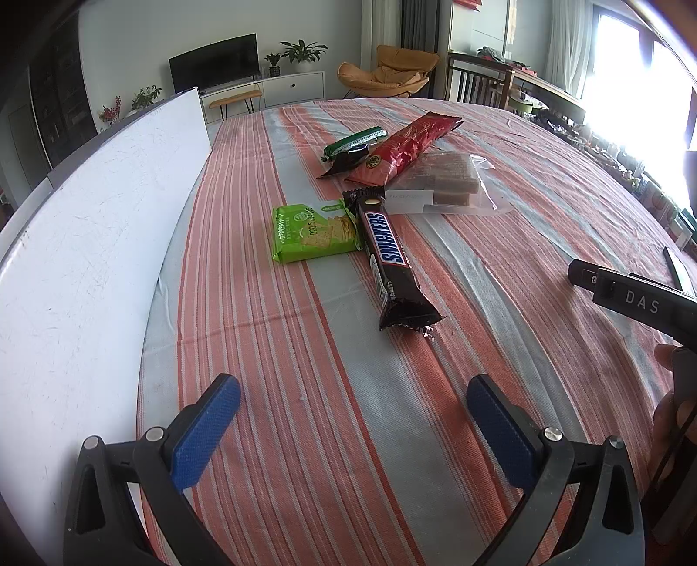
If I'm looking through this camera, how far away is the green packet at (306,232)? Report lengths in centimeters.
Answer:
17 centimeters
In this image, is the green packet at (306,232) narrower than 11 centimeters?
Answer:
Yes
